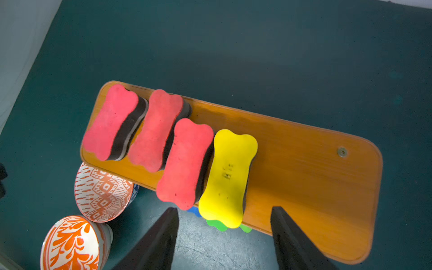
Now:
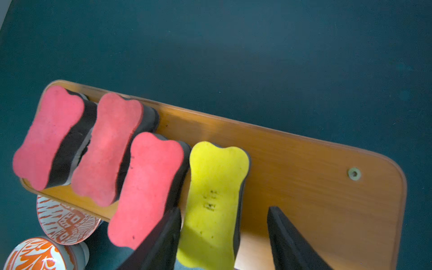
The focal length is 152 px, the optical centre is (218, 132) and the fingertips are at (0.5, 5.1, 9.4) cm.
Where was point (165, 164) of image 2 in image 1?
[200, 141]
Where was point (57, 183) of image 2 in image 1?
[114, 157]
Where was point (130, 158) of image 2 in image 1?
[173, 137]
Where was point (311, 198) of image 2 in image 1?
[307, 170]
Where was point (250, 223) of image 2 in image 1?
[257, 188]
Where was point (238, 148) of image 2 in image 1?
[250, 135]
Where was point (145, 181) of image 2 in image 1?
[184, 154]
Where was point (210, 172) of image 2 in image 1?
[229, 151]
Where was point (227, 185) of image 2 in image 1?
[241, 161]
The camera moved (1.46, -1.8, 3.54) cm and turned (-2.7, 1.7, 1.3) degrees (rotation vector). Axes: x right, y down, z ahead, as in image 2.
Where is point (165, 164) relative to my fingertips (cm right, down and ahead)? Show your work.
Same point in image 1: (200, 141)
Lens distortion: small
Without the rotation = (200, 141) rotated by (2.7, -1.7, -1.3) degrees = (196, 134)
Disparity in x = 196 − 165 = 31 px
Pixels from centre = 196 − 218 = -22 px
Depth = (focal length × move right − pixels from centre × move ahead) / disparity = (152 × 1.46 − (-22) × 3.54) / 31 = (221.92 − (-77.88)) / 31 = 299.8 / 31 = 9.7 cm
Right of the camera = (x − centre x) × depth / focal length = (165 − 218) × 9.7 / 152 = -3.4 cm
Down from the camera = (y − centre y) × depth / focal length = (164 − 132) × 9.7 / 152 = 2.0 cm
Offset = (right, down, depth) − fingertips = (-3.4, 2.0, 9.7) − (0.5, 5.1, 9.4) = (-3.9, -3.1, 0.3) cm
Would closing now pinch that exact spot? no
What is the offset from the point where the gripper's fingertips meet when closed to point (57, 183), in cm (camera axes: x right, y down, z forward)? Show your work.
Same point in image 1: (114, 157)
Lens distortion: small
Without the rotation = (114, 157) rotated by (2.7, -1.7, -1.3) degrees = (109, 153)
Disparity in x = 109 − 57 = 52 px
Pixels from centre = 109 − 218 = -109 px
Depth = (focal length × move right − pixels from centre × move ahead) / disparity = (152 × 1.46 − (-109) × 3.54) / 52 = (221.92 − (-385.86)) / 52 = 607.78 / 52 = 11.7 cm
Right of the camera ≈ -12.5 cm
Down from the camera ≈ 3.7 cm
Offset = (right, down, depth) − fingertips = (-12.5, 3.7, 11.7) − (0.5, 5.1, 9.4) = (-13.0, -1.4, 2.3) cm
Would closing now pinch that exact spot? no
